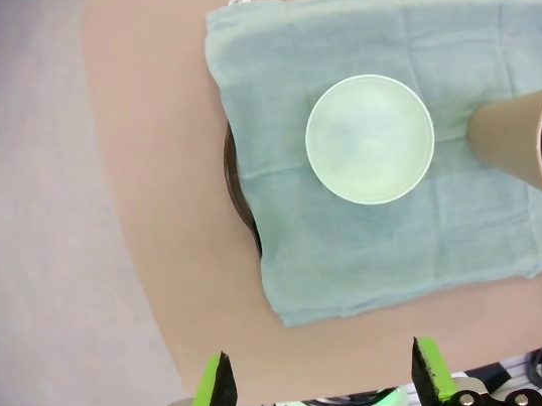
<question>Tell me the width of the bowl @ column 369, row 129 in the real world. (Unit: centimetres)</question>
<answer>12.0</answer>
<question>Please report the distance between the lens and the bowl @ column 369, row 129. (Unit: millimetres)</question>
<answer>345</answer>
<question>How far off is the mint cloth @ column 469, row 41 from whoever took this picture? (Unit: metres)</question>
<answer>0.328</answer>
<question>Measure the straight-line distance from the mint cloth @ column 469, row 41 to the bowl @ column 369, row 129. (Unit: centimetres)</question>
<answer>15.2</answer>
